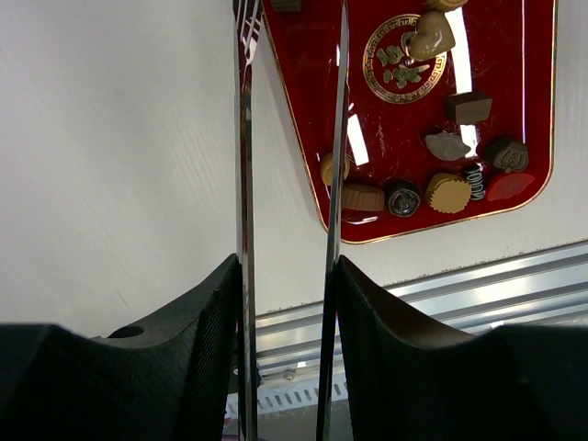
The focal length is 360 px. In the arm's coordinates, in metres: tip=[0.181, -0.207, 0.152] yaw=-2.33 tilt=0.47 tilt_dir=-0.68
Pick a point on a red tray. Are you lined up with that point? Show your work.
Red tray: pixel (509, 40)
Where the gripper would land: (295, 173)
Gap right in the picture ≈ 0.138 m
Gap up in the picture ≈ 0.094 m
Picture right, in the arm's axes = (cos(yaw), sin(yaw)) = (cos(-2.33), sin(-2.33)) = (-0.688, -0.725)
Picture up, in the arm's axes = (-sin(yaw), cos(yaw)) = (0.725, -0.688)
Move = gap right × picture right + gap up × picture up = 0.138 × (-0.688, -0.725) + 0.094 × (0.725, -0.688) = (-0.027, -0.165) m
Target = tip + move = (0.181, -0.207) + (-0.027, -0.165) = (0.154, -0.372) m
Length of the move = √((-0.027)² + (-0.165)²) = 0.167 m
Lined up (within 0.02 m)? 0.167 ≥ 0.02, so no
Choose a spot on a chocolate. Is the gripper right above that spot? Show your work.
Chocolate: pixel (469, 107)
Where the gripper would land: (295, 173)
Gap right in the picture ≈ 0.112 m
Gap up in the picture ≈ 0.054 m
Picture right, in the arm's axes = (cos(yaw), sin(yaw)) = (cos(-2.33), sin(-2.33)) = (-0.688, -0.725)
Picture up, in the arm's axes = (-sin(yaw), cos(yaw)) = (0.725, -0.688)
Move = gap right × picture right + gap up × picture up = 0.112 × (-0.688, -0.725) + 0.054 × (0.725, -0.688) = (-0.038, -0.118) m
Target = tip + move = (0.181, -0.207) + (-0.038, -0.118) = (0.143, -0.325) m
Length of the move = √((-0.038)² + (-0.118)²) = 0.124 m
Lined up (within 0.02 m)? 0.124 ≥ 0.02, so no
